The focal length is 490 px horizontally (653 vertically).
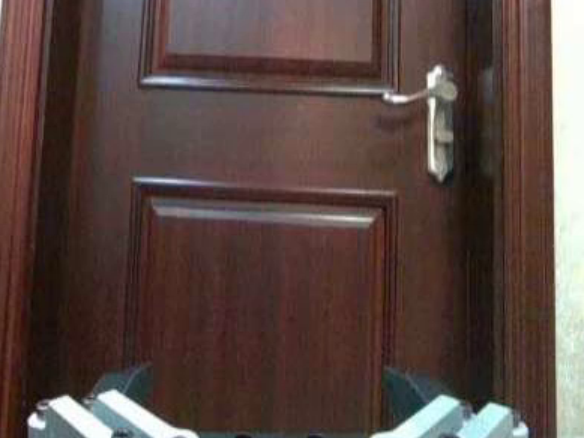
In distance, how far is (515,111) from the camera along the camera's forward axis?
749mm

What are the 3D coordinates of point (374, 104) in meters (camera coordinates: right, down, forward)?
(0.140, -0.149, 0.857)

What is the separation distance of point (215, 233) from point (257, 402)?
8.83 inches

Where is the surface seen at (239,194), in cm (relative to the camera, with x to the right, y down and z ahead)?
(-9.1, -3.2, 83.2)

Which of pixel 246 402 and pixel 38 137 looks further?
pixel 246 402

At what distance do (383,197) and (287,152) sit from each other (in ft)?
0.565

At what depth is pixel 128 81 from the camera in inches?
32.96

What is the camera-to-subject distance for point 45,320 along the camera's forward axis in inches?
29.36

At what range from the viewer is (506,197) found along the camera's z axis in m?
0.740

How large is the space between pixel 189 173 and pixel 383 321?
37.7 cm

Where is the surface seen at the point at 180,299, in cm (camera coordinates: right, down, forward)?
(-18.9, 10.2, 81.4)

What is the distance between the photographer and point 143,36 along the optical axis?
84.6 cm

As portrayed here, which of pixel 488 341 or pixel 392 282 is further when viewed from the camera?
pixel 392 282

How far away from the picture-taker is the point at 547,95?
2.449 feet

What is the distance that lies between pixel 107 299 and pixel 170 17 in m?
0.388

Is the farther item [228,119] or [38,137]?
[228,119]

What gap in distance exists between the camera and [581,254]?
74.6 centimetres

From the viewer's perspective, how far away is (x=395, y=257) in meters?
0.838

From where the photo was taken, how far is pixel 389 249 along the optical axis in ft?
2.750

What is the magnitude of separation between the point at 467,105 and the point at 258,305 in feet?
1.414

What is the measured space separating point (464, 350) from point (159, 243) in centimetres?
52.3
